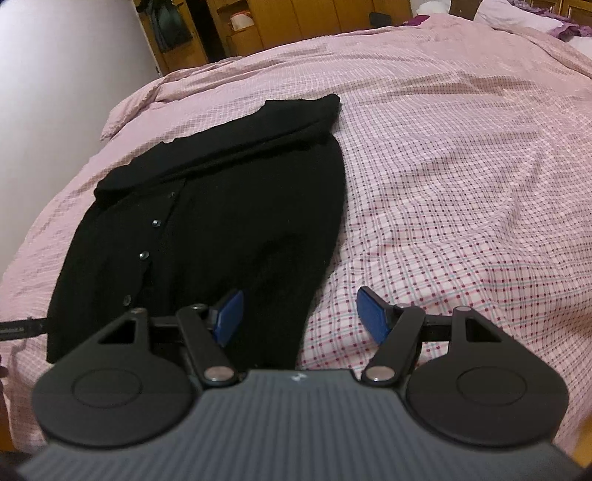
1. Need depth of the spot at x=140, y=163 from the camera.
50.9 cm
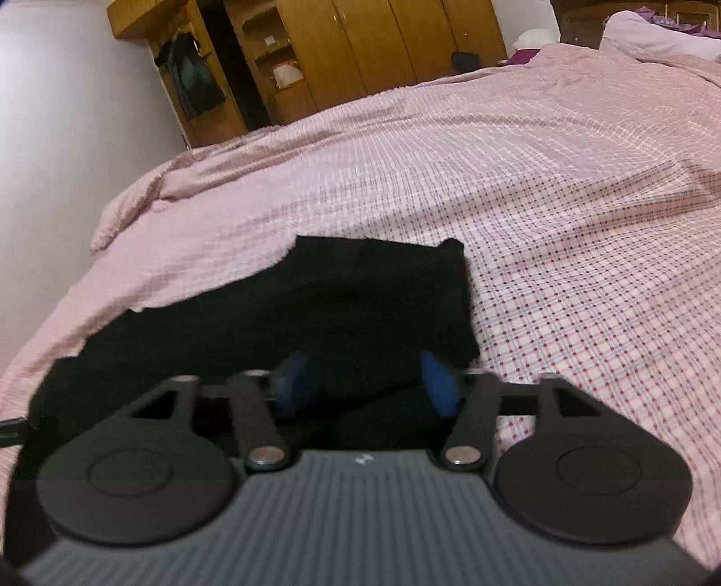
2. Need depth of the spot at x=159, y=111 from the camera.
240.9 cm
